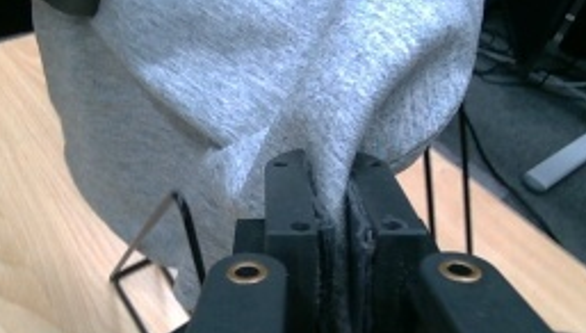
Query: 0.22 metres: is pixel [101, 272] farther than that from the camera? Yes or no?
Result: yes
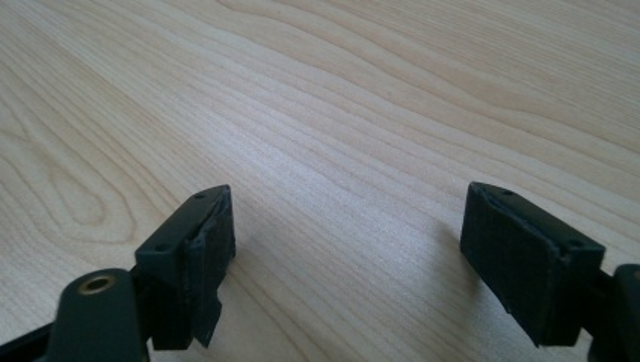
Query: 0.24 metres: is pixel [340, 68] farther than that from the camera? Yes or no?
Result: no
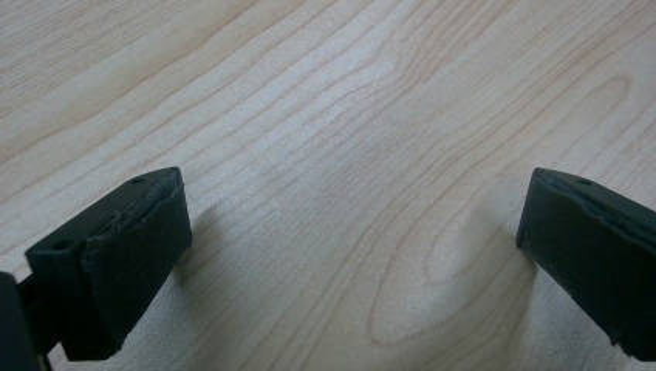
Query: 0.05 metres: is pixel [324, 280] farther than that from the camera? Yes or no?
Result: yes
